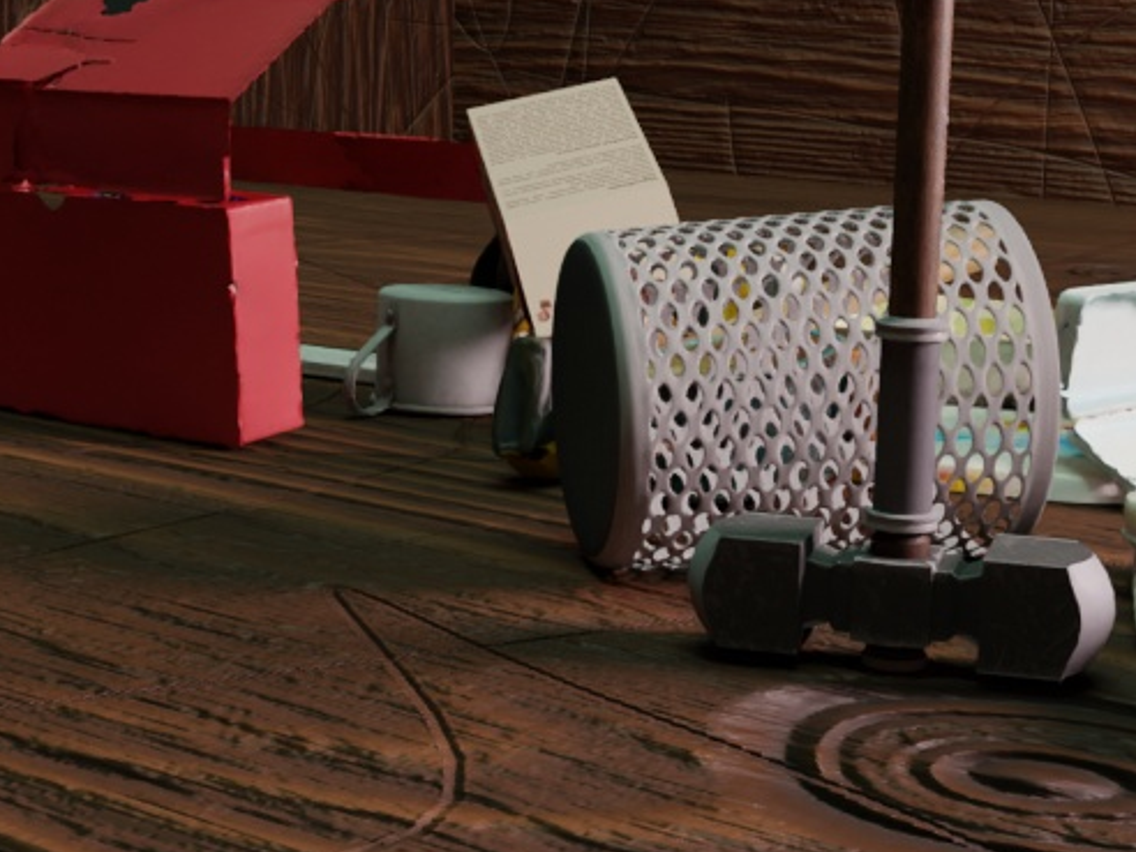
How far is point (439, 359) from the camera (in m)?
1.210
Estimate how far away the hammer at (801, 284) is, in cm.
122.0
